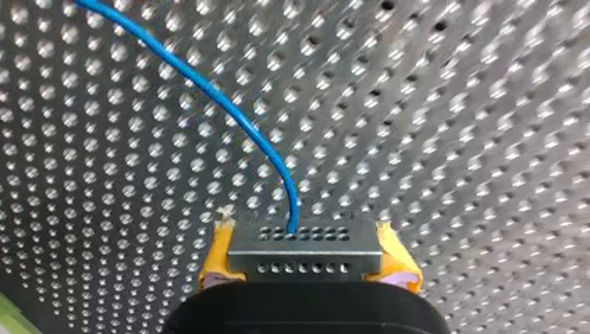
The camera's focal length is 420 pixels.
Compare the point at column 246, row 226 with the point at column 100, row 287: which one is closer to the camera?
The point at column 246, row 226.

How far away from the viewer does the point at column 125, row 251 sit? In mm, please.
Roughly 335mm.

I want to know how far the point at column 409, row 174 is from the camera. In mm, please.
Roughly 255mm.

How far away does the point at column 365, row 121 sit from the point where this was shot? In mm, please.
Roughly 240mm.

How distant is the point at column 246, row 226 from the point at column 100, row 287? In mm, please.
Roughly 306mm.

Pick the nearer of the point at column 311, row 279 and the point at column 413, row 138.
The point at column 311, row 279.

